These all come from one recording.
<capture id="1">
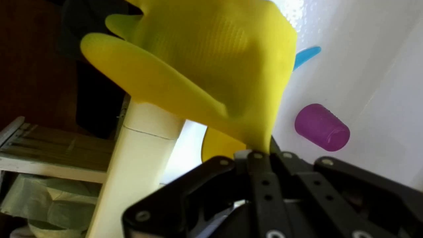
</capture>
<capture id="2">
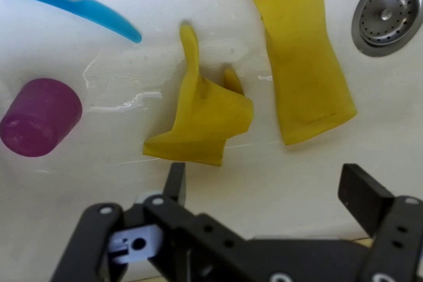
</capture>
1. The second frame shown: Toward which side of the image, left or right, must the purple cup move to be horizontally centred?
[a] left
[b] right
b
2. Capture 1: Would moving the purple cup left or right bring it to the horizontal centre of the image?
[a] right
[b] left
b
